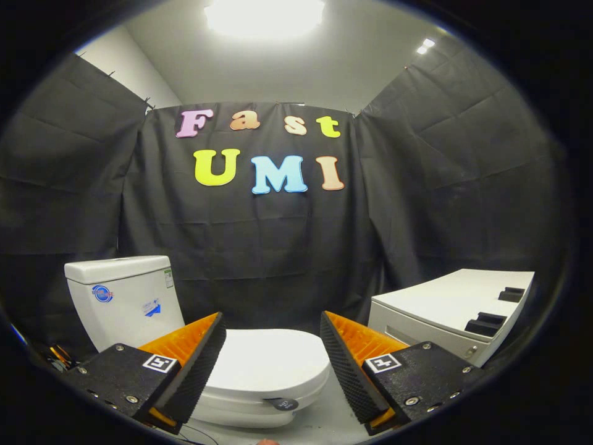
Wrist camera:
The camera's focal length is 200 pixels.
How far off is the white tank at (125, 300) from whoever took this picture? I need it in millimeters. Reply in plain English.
Along the camera's viewing axis, the white tank at (125, 300) is 305 millimeters out.

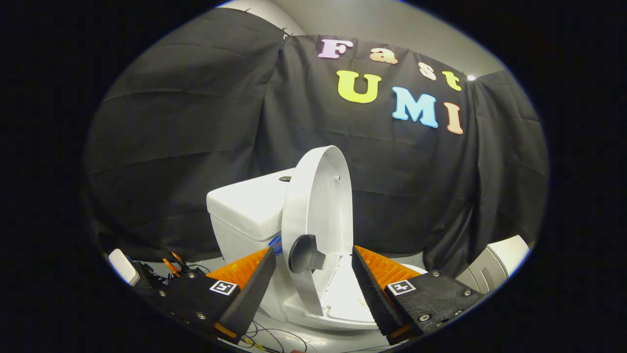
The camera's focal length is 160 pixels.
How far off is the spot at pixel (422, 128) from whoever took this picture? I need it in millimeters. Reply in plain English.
Along the camera's viewing axis, the spot at pixel (422, 128) is 908 millimeters out.

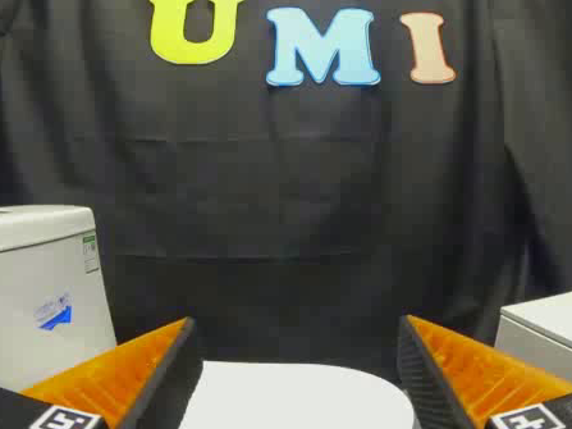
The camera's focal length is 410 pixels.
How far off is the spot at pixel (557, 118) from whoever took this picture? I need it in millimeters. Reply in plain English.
Along the camera's viewing axis, the spot at pixel (557, 118) is 954 millimeters out.

